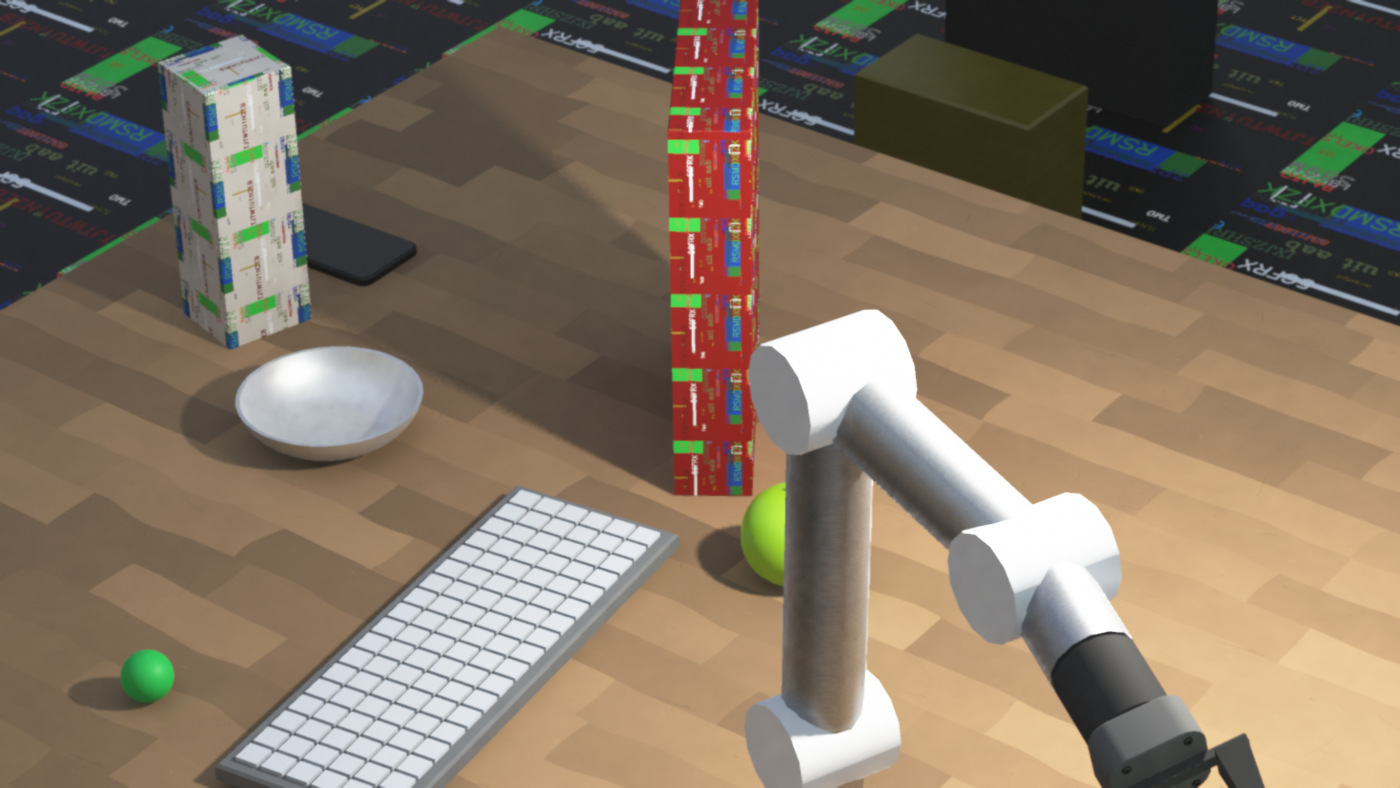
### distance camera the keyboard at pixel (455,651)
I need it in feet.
7.5

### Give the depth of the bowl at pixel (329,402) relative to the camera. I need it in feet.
8.4

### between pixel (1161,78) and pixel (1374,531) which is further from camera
pixel (1161,78)

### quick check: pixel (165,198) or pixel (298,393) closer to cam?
pixel (298,393)

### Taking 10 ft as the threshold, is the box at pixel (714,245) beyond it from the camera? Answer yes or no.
No.

